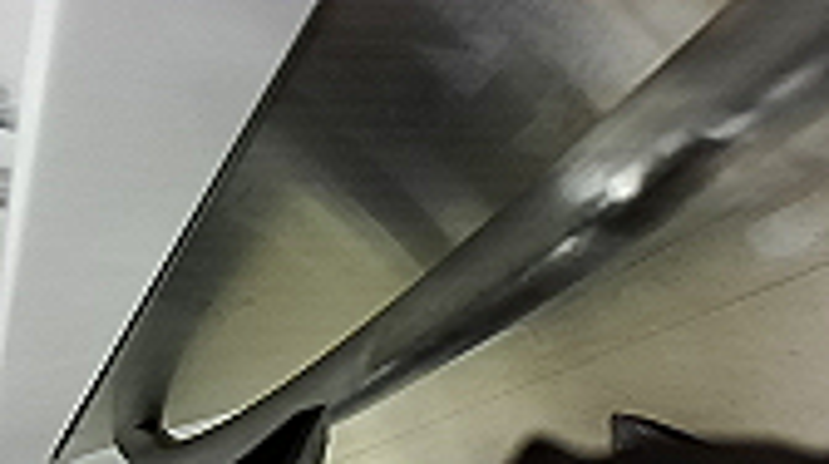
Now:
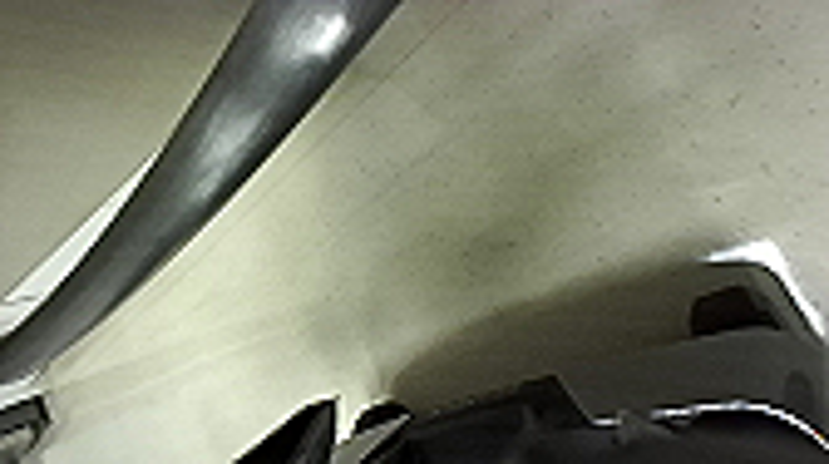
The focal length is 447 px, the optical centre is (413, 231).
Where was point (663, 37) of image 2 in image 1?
out of view
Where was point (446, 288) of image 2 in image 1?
out of view
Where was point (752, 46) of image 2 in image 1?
out of view
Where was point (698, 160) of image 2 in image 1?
out of view
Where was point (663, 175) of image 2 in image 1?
out of view
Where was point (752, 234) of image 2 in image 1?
out of view
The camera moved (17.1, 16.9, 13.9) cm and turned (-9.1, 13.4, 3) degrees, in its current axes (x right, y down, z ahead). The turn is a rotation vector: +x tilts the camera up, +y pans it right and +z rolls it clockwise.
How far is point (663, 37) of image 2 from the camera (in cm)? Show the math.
In image 1: out of view, so can't triangulate
Depth ≈ 56.3 cm
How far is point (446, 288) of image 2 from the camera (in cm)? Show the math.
In image 1: out of view, so can't triangulate
Depth ≈ 78.3 cm
